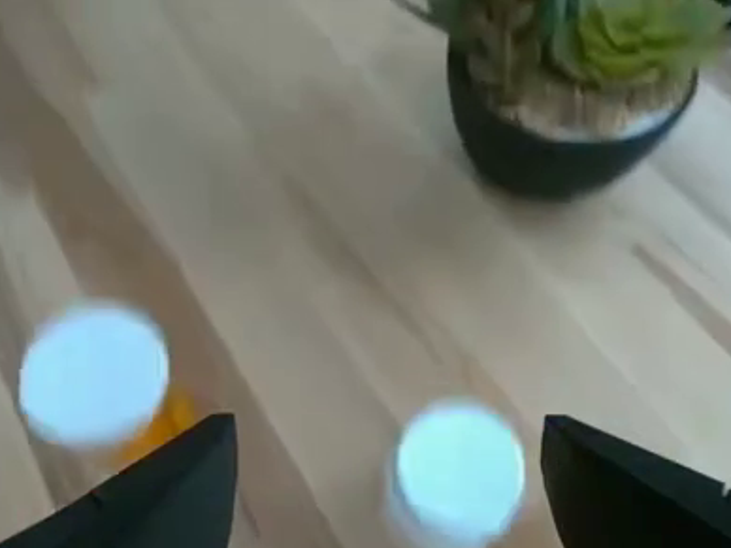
<question>Sweeping across the picture rightward, which of the green potted plant seen at (577,68) or the bottle seen at (458,469) gets touched last?</question>
<answer>the green potted plant</answer>
<question>From the viewpoint of someone standing in front of the camera but facing away from the lens, on which side, left or right, does the green potted plant seen at (577,68) sit relative to the bottle seen at (458,469)?</question>
<answer>right</answer>
<question>If the image is read out row by row starting from the top, is the bottle seen at (458,469) reached before the green potted plant seen at (577,68)?</question>
<answer>no</answer>
